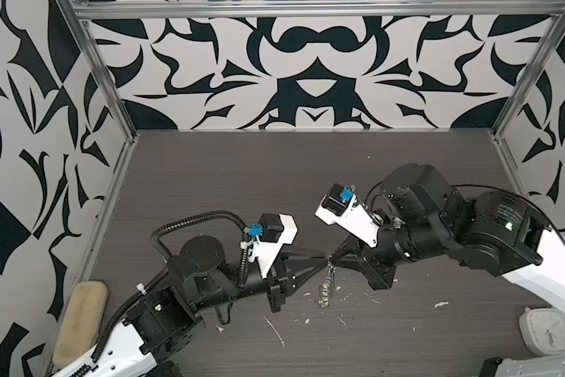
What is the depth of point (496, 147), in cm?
123.0
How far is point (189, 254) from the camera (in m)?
0.502
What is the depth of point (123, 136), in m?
1.256
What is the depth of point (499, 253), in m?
0.403
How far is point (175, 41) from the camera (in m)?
1.031
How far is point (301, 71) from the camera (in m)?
1.111
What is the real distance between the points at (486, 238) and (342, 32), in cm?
76.1
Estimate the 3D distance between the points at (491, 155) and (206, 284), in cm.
102.1
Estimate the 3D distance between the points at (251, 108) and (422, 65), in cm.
52.0
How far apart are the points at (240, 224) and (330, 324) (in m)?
0.445
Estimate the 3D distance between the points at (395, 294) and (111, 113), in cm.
95.6
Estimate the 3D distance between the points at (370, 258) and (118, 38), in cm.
90.7
